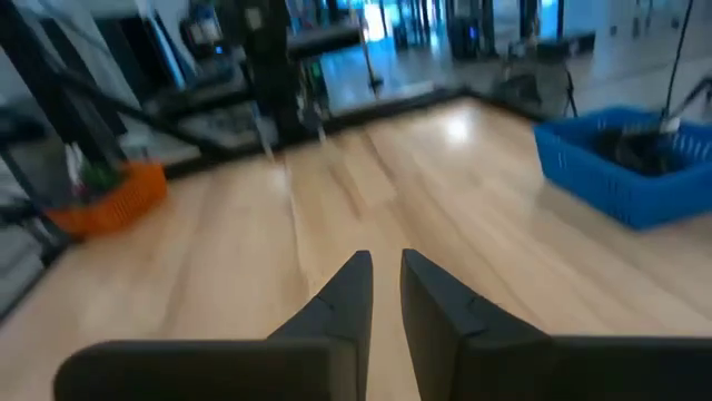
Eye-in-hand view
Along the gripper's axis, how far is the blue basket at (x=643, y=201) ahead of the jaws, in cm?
17.0 cm
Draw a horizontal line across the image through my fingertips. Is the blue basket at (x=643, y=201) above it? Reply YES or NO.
YES
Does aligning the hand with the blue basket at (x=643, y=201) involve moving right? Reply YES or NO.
YES
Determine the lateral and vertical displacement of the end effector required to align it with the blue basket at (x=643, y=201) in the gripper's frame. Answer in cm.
right: 22.0 cm, down: 4.3 cm
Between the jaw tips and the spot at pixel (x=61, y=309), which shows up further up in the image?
the jaw tips
